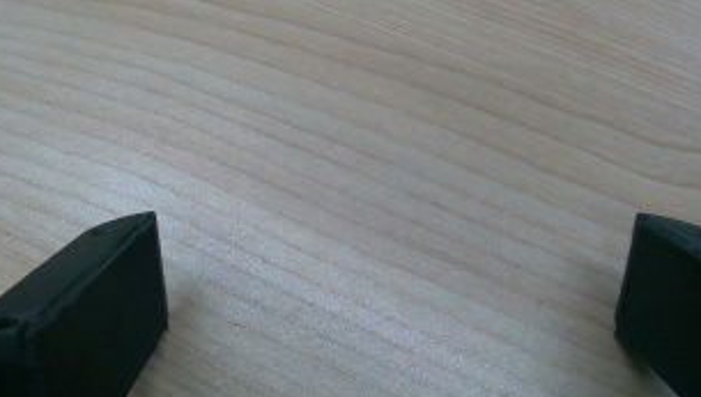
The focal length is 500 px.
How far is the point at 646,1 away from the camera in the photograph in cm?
14.0

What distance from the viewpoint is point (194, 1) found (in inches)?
5.50

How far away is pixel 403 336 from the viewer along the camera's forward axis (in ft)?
0.320

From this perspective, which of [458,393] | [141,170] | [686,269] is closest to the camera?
[686,269]

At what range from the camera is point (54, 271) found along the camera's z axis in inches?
2.53

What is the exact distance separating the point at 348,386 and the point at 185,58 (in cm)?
9.1

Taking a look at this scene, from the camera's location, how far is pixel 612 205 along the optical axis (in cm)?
11.1

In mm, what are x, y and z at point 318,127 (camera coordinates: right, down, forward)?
(-8, -17, 120)

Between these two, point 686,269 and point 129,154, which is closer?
point 686,269

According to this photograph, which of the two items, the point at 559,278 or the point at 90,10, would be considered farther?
the point at 90,10

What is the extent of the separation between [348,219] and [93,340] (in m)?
0.057

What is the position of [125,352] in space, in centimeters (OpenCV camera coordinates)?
(-3.3, 2.2, 7.2)

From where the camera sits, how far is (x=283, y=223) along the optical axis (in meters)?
0.108

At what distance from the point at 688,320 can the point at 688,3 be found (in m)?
0.109

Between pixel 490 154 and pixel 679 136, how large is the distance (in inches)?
1.81

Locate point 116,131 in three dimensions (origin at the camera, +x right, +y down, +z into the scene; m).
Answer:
(-0.056, -0.016, 0.119)

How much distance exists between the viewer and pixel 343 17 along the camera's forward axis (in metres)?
0.137

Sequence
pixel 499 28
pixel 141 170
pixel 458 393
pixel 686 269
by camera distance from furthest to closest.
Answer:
pixel 499 28 → pixel 141 170 → pixel 458 393 → pixel 686 269

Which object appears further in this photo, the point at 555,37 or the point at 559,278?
the point at 555,37

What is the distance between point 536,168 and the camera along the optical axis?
115 mm

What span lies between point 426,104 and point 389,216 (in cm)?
3.2

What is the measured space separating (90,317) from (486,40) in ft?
0.372

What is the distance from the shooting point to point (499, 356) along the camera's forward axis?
0.096m
